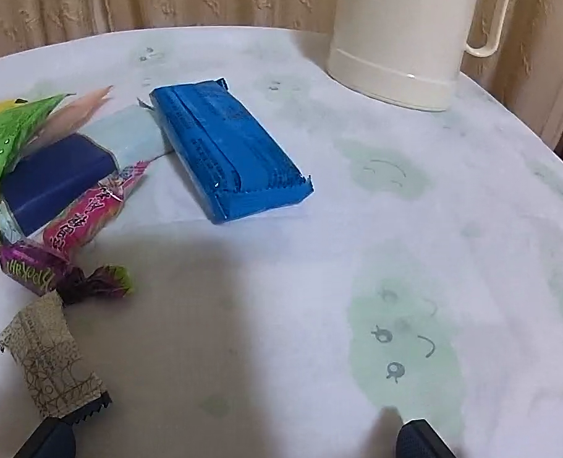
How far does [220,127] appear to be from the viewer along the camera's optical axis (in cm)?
17.8

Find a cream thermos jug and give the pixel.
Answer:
(408, 8)

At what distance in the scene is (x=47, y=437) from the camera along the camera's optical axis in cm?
7.5

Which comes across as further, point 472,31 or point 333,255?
point 472,31

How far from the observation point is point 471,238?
7.24 inches

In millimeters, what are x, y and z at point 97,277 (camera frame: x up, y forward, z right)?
(-17, 133, -70)

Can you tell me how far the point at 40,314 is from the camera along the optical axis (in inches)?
4.33

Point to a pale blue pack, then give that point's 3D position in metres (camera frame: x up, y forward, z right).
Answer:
[134, 136], at (0.054, 0.197, -0.079)

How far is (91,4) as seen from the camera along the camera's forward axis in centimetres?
64.1

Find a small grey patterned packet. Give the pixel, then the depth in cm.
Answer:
(50, 358), 10.3 cm

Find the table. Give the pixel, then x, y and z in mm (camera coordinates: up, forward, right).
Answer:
(510, 237), at (2, 191, 132)

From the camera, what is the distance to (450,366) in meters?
0.127

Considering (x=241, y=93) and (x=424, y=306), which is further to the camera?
(x=241, y=93)

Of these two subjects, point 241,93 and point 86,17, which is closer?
point 241,93

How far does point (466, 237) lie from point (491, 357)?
0.070m

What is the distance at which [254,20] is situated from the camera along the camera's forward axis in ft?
2.402

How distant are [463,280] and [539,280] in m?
0.054

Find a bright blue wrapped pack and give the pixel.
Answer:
[233, 155]

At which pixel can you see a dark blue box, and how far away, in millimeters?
(57,178), 168 millimeters

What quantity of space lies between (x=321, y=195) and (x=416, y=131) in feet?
0.414

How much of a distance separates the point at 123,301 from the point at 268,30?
1.178 ft

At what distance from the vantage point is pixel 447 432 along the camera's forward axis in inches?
4.21

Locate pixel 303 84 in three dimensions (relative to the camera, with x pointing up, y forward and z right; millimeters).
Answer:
(125, 312, 21)
